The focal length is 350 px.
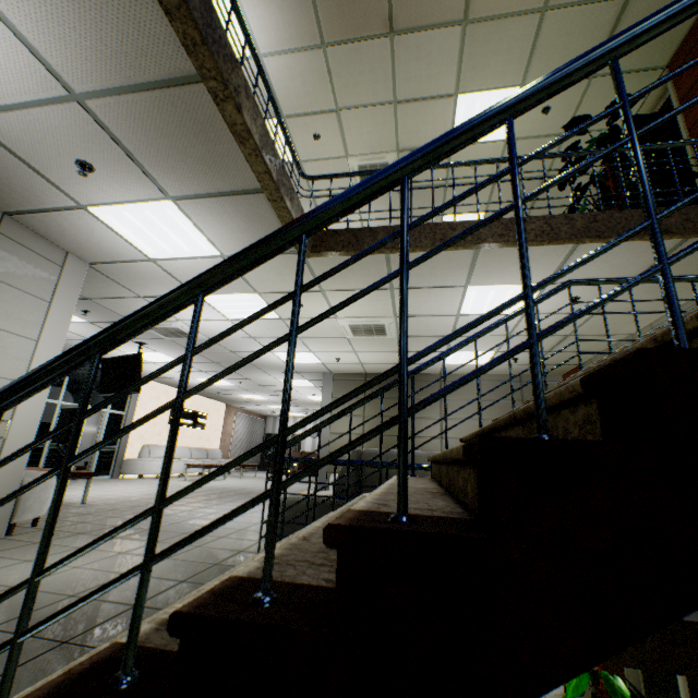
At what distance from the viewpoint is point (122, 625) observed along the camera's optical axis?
203 cm

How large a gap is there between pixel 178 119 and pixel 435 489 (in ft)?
9.88

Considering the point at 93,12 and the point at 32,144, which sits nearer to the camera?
the point at 93,12

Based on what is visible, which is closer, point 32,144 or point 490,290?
point 32,144

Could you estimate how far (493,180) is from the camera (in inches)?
37.2

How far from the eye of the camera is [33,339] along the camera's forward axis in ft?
13.2

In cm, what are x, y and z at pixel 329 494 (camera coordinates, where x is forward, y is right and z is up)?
(361, -20, -151)

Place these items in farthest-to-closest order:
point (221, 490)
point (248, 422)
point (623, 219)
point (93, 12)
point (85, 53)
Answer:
point (248, 422)
point (221, 490)
point (623, 219)
point (85, 53)
point (93, 12)

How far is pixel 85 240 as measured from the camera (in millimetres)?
4133

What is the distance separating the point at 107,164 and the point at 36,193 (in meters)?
1.05

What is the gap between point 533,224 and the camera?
11.8 ft

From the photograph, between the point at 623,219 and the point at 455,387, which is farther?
the point at 623,219

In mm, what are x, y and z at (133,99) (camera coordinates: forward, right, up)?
(2424, -1496, 1731)

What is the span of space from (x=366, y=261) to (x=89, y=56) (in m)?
2.86

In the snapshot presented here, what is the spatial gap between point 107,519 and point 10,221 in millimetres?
3935

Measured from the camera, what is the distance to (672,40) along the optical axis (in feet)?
16.0

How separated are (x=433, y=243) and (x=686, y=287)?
3.46 m

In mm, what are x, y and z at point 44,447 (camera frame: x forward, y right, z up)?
(9008, -7868, -2548)

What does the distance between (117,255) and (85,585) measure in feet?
11.8

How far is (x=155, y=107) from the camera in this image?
2.47 metres

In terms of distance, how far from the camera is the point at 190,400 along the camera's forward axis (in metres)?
14.8

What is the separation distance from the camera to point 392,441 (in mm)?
9070

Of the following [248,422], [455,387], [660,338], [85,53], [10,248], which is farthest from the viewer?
[248,422]
